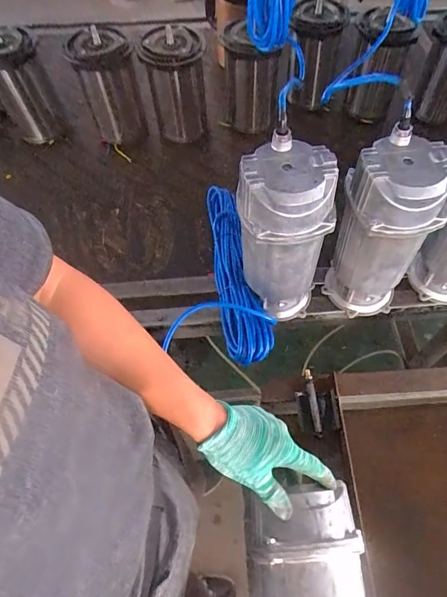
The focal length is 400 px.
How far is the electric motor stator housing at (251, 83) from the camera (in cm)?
98.3
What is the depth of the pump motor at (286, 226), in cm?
61.4
